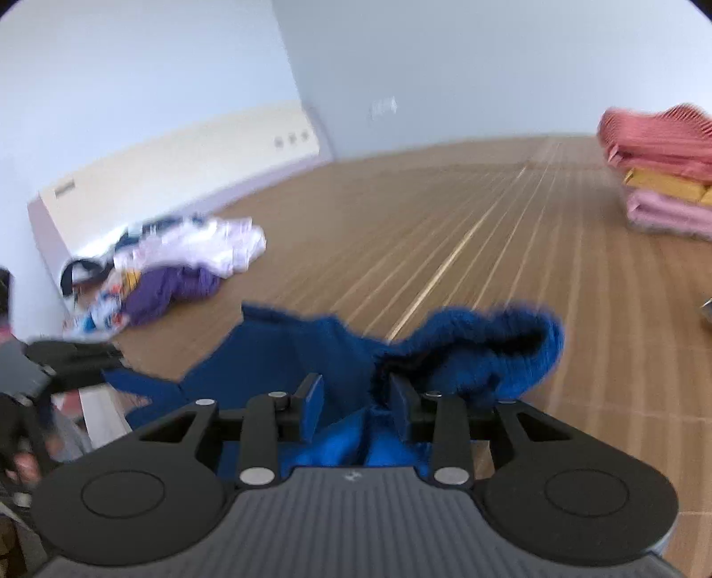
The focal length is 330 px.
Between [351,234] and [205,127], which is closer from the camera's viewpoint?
[351,234]

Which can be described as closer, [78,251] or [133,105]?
[78,251]

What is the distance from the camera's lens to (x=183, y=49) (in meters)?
1.36

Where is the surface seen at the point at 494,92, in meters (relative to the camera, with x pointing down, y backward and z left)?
(-1.064, -1.345, -0.728)

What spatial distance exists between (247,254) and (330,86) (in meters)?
1.90

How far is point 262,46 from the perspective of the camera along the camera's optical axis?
175.5 centimetres

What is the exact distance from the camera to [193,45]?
55.26 inches

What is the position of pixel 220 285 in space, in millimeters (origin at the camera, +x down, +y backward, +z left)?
(-23, -522, 219)

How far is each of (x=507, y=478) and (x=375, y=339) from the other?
0.729 feet

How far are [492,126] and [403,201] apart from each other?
1.26 m

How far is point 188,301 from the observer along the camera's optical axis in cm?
51.1

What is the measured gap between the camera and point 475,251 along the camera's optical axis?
0.35m

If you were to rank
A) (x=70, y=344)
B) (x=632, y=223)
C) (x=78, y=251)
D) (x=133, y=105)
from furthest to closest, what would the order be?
(x=133, y=105) > (x=78, y=251) > (x=632, y=223) > (x=70, y=344)

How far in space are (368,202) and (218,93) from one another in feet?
5.36

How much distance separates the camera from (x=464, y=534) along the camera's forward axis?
0.125 feet

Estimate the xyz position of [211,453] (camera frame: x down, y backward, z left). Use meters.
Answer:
(0.038, -0.070, 0.035)

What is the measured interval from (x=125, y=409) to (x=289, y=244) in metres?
0.40

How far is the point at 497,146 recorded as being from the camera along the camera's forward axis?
1.06 metres

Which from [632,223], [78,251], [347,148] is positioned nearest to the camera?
[632,223]

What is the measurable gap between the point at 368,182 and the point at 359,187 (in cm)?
7.7

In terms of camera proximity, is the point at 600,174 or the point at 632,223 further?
the point at 600,174

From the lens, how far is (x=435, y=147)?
139.9 cm

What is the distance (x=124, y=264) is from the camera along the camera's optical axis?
574 mm
